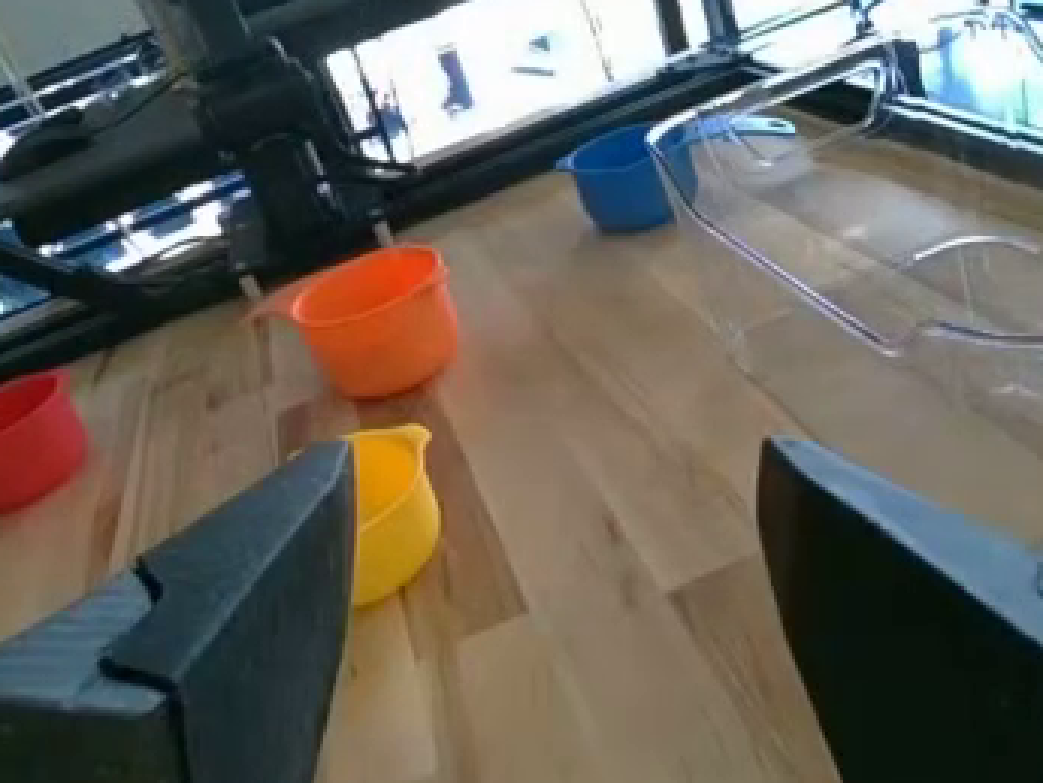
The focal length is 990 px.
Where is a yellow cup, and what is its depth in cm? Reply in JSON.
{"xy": [400, 515], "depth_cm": 36.7}
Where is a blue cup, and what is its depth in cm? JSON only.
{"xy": [621, 188], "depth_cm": 59.8}
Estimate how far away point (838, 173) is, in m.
0.59
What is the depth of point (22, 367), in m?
0.74
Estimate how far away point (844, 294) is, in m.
0.47
